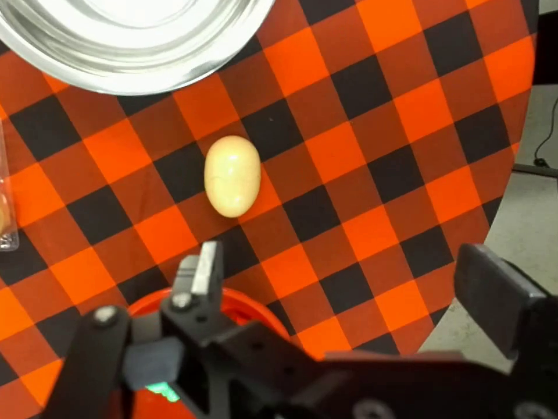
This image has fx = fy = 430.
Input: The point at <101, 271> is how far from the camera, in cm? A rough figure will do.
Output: approximately 36 cm
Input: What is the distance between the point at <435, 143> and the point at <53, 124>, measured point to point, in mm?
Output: approximately 316 mm
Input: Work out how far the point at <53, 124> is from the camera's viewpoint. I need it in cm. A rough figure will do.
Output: approximately 33 cm
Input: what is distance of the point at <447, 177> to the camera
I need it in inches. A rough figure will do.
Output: approximately 15 in
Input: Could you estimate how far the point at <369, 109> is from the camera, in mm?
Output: approximately 359 mm
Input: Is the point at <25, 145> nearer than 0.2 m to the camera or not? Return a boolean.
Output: false
